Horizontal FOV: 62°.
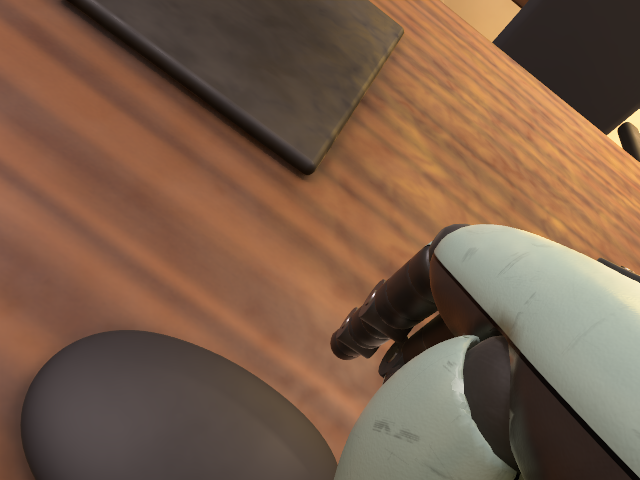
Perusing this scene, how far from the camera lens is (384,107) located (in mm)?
536

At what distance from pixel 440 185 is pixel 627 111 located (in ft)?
4.05

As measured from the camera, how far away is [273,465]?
0.21 meters

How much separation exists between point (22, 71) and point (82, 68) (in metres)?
0.04

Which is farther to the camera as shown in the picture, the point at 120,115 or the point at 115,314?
the point at 120,115

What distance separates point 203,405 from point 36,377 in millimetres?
66

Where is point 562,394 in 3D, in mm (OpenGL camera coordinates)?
(31, -20, -69)

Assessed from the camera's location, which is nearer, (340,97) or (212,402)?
(212,402)

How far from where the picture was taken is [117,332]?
0.23 m

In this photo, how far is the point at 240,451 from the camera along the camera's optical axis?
21.1 cm

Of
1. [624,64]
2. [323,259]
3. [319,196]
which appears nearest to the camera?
[323,259]

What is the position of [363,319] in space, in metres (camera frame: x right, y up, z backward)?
(0.015, -0.027, -0.179)

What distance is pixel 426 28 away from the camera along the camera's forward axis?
76.5cm

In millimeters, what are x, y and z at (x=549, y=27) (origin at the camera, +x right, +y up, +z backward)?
(603, 558, -1389)

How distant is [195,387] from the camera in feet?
0.72

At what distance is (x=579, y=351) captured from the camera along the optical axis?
2.79 inches

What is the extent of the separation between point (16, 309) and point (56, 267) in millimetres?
28

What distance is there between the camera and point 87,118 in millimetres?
315

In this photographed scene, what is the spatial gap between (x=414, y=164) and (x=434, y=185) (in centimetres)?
2.7

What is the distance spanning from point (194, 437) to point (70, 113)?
0.21 m

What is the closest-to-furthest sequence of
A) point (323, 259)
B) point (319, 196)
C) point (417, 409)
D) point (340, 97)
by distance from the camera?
1. point (417, 409)
2. point (323, 259)
3. point (319, 196)
4. point (340, 97)

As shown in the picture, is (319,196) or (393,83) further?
(393,83)

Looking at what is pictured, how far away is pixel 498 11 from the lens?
2.46 meters
